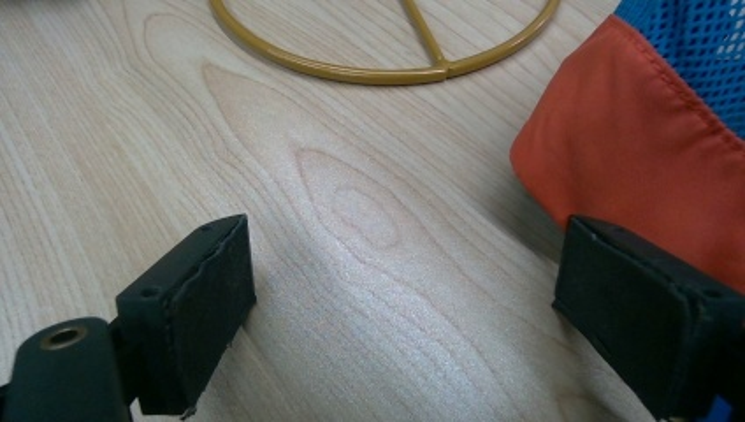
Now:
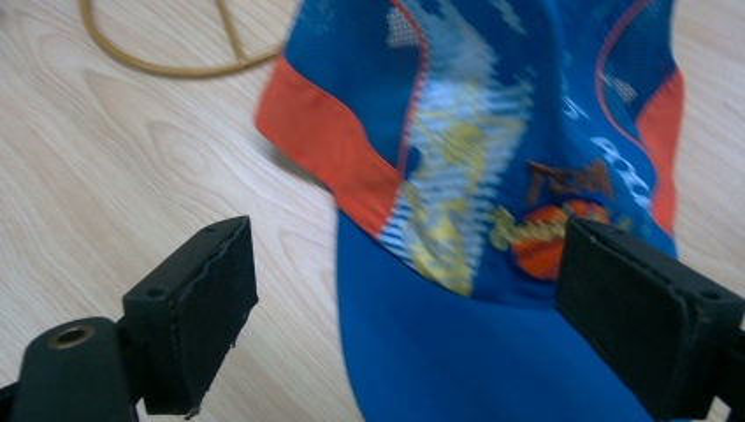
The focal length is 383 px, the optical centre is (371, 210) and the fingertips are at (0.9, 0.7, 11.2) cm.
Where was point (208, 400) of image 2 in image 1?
out of view
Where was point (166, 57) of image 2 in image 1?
[320, 51]
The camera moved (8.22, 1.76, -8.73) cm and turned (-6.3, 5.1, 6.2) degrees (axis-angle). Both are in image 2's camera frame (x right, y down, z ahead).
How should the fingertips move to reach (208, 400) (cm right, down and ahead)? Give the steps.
In image 1: out of view, so can't triangulate
Depth ≈ 15.3 cm
Right of the camera = (x − centre x) × depth ÷ focal length = (208 − 371) × 15.3 ÷ 383 = -6.5 cm
Down from the camera = (y − centre y) × depth ÷ focal length = (400 − 210) × 15.3 ÷ 383 = 7.6 cm
From the fingertips = (right, down, depth) − fingertips = (-6.5, 7.6, 15.3) − (0.9, 0.7, 11.2) = (-7.4, 6.9, 4.1) cm
Between the fingers? no
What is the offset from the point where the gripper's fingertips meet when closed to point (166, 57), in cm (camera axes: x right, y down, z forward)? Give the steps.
In image 1: (320, 51)
Lens distortion: small
With the camera's turn undone = (320, 51) rotated by (6.3, -5.1, -6.2) degrees = (260, 5)
Parallax in x = 260 − 166 = 94 px
Pixels from centre = 260 − 371 = -111 px
Depth = (focal length × move right − pixels from centre × move ahead) ÷ parallax = (383 × 8.22 − (-111) × (-8.73)) ÷ 94 = (3148.26 − 969.03) ÷ 94 = 2179.23 ÷ 94 = 23.2 cm
Right of the camera ≈ -12.6 cm
Down from the camera ≈ -9.4 cm
From the fingertips = (right, down, depth) − fingertips = (-12.6, -9.4, 23.2) − (0.9, 0.7, 11.2) = (-13.5, -10.1, 12.0) cm
Between the fingers? no
